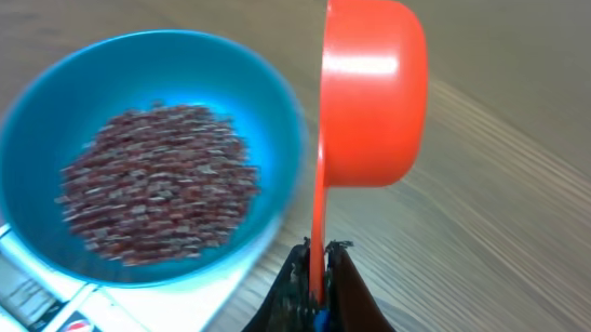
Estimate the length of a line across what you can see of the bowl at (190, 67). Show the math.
True size ~ 16.3 cm
Opposite edges: (107, 40), (190, 274)
Size in the image = sqrt((190 - 107)**2 + (274 - 40)**2) = 248 px
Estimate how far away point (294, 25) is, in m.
0.419
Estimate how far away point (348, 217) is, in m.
0.316
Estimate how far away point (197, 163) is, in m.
0.256
